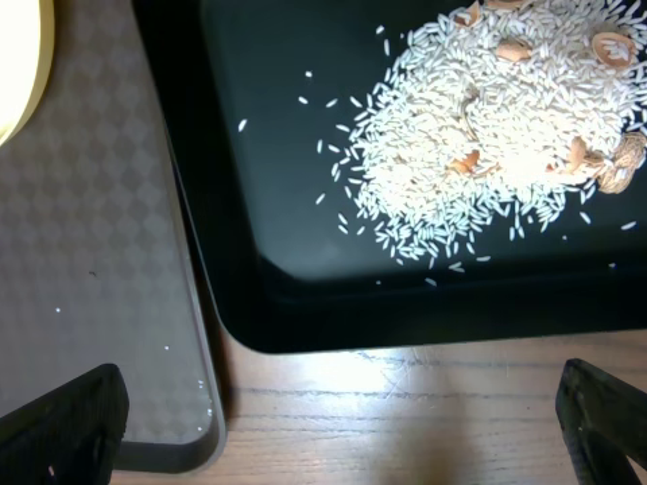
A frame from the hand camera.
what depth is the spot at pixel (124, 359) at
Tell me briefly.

It's about 286 millimeters away.

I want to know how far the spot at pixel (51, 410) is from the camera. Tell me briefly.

It's about 77 millimeters away.

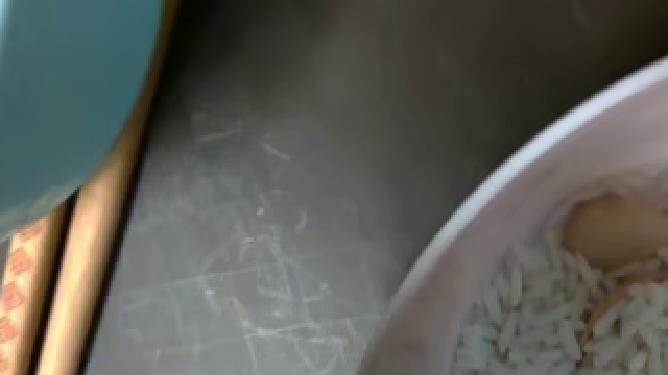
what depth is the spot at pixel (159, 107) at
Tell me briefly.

It's about 127 millimeters away.

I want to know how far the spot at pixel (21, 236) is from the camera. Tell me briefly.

It's about 132 millimeters away.

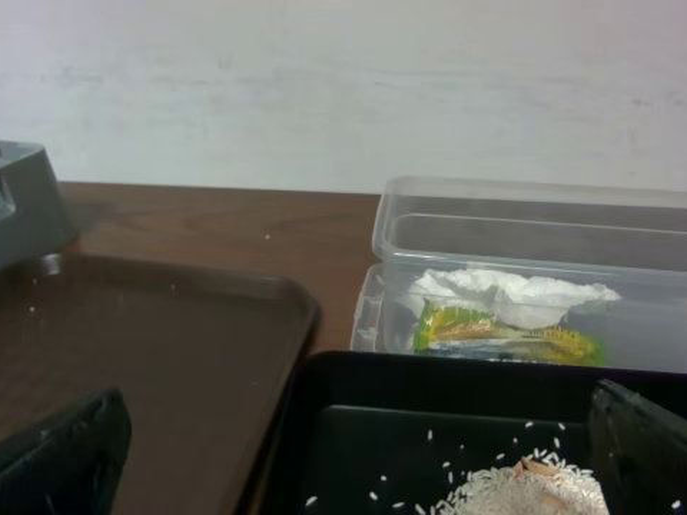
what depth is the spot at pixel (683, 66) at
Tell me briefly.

It's about 500 millimeters away.

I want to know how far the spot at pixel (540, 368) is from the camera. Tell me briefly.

It's about 284 millimeters away.

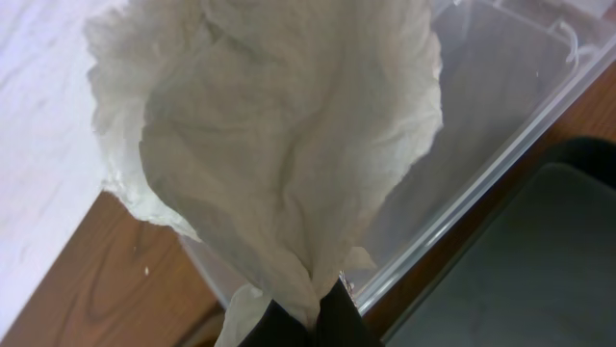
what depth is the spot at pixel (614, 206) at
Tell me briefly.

It's about 207 millimeters away.

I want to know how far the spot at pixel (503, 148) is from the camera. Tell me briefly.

It's about 234 millimeters away.

